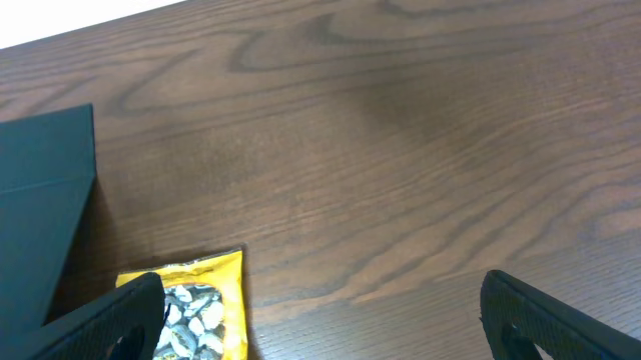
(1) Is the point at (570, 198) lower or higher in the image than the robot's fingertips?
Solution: higher
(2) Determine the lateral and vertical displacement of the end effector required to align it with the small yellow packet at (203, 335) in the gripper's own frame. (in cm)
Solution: 9.3 left; 15.3 down
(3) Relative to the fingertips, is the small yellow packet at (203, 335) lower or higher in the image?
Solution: lower
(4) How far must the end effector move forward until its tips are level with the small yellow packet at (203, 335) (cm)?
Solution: 11.3
